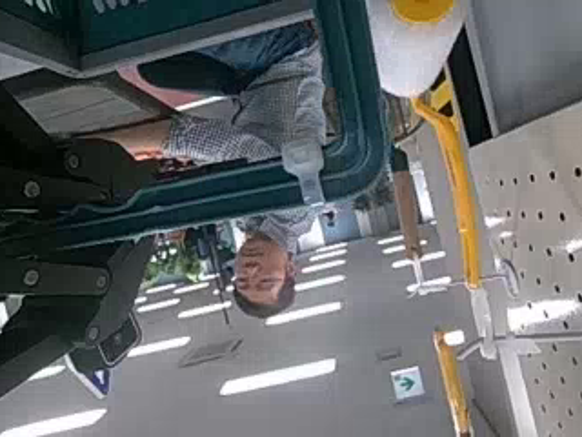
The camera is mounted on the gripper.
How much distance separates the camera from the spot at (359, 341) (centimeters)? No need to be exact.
Close to 393 cm.
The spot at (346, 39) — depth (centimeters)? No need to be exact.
About 9 cm from the camera.
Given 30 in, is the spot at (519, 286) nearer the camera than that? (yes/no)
Yes
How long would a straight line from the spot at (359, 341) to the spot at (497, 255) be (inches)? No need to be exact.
Approximately 148 in.
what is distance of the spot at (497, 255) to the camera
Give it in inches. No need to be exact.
It's about 15 in away.
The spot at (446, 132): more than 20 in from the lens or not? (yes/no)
No
